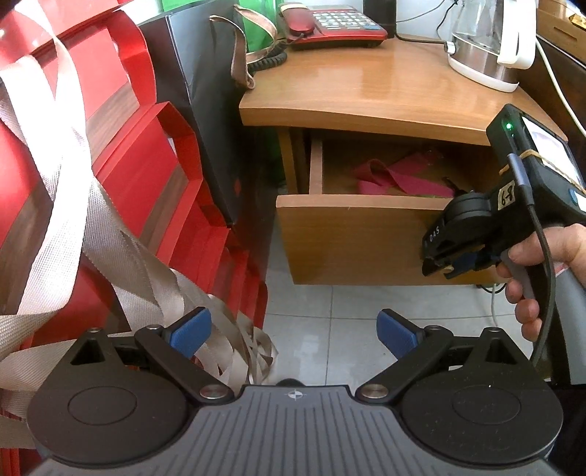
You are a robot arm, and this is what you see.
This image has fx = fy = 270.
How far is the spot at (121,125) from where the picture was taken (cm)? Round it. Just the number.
22

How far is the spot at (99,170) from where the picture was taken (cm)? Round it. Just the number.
19

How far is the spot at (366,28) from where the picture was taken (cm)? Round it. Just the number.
38

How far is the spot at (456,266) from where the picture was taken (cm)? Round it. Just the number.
24

